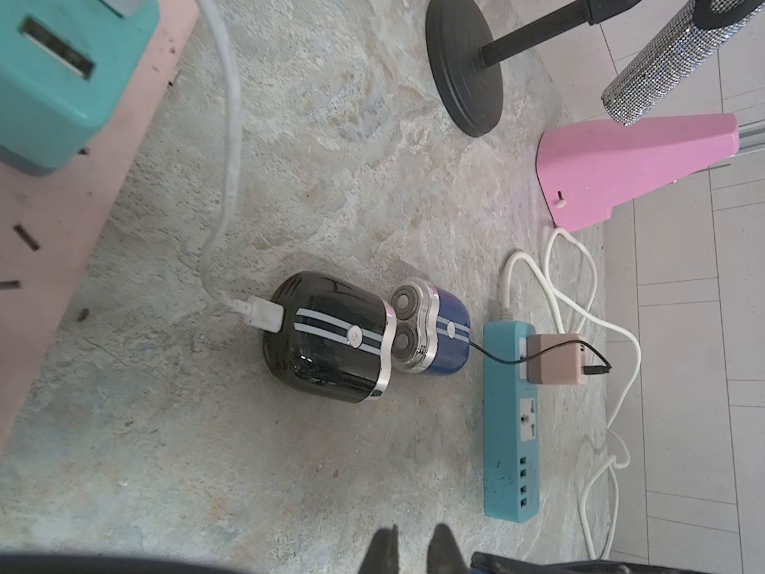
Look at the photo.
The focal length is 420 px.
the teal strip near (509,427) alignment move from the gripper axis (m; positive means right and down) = 0.078, 0.159
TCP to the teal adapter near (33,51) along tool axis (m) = 0.045
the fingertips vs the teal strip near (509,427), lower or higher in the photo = lower
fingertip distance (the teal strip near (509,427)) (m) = 0.271
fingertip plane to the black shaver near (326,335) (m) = 0.107
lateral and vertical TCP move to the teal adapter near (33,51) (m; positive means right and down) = -0.084, -0.091
